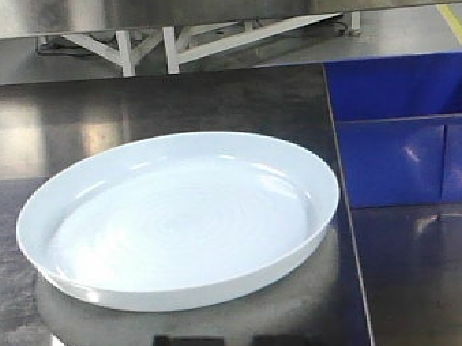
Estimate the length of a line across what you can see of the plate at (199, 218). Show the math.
Actual size ≈ 17.4 cm
Endpoints: (20, 248), (339, 195)
Size in the image = √((339 − 20)² + (248 − 195)²) = 323 px
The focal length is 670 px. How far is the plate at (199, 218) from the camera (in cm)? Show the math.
Depth = focal length × actual size / size in the image = 670 × 17.4 / 323 = 36.1 cm
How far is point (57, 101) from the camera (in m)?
0.61
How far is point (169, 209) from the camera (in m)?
0.41
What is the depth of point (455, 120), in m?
1.08
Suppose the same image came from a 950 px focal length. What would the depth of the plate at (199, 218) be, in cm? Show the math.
Depth = focal length × actual size / size in the image = 950 × 17.4 / 323 = 51.2 cm
